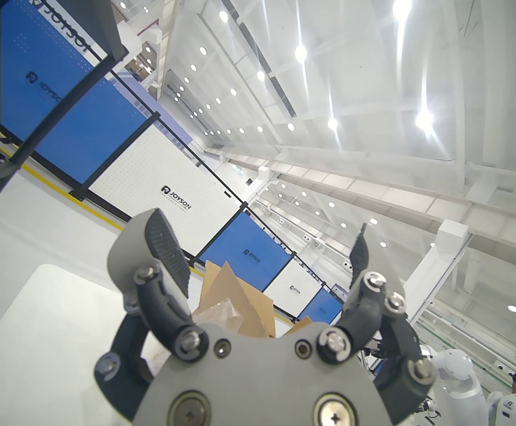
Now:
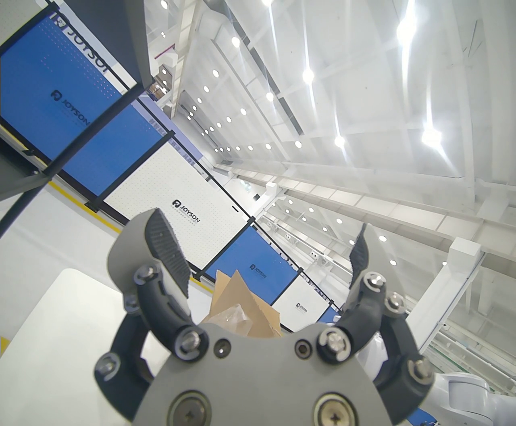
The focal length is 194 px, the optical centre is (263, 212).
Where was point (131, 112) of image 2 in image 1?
[114, 94]
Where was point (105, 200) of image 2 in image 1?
[89, 188]
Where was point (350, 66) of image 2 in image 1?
[344, 44]
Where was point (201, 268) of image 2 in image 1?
[195, 254]
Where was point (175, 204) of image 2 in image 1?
[164, 190]
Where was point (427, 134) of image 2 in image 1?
[420, 116]
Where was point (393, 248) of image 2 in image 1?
[383, 230]
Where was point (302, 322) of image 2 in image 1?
[295, 303]
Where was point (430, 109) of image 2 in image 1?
[425, 91]
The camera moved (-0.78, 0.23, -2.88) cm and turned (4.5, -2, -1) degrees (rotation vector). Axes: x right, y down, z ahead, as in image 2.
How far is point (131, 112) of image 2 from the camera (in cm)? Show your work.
Match in image 1: (114, 94)
Lens distortion: too large to triangulate
Depth by eye ≈ 190.3 cm
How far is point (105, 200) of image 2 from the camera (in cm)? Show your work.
Match in image 1: (89, 188)
Lens distortion: too large to triangulate
Depth by eye ≈ 201.4 cm
